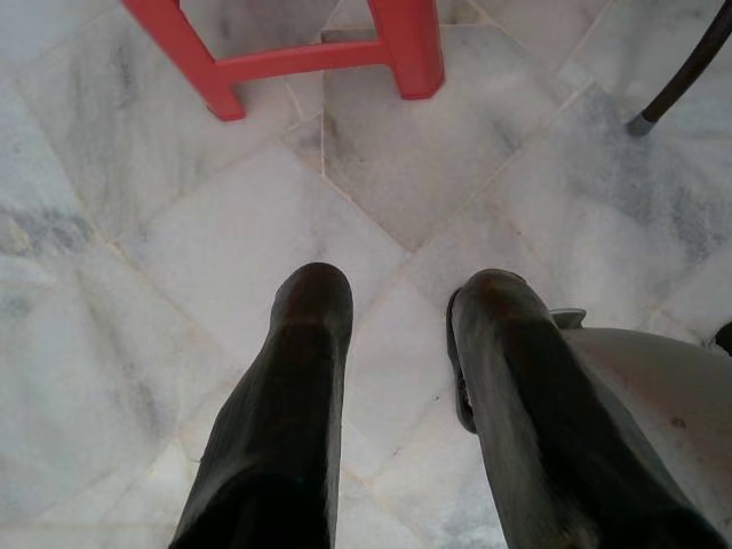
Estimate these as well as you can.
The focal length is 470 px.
### Depth estimate for the pale marble floor @ x=138, y=286, please.
69.5 centimeters

### The stool leg @ x=412, y=47 — depth?
51.2 centimeters

### What's the additional depth of point x=45, y=251 compared with point x=344, y=291?
61.9 centimeters

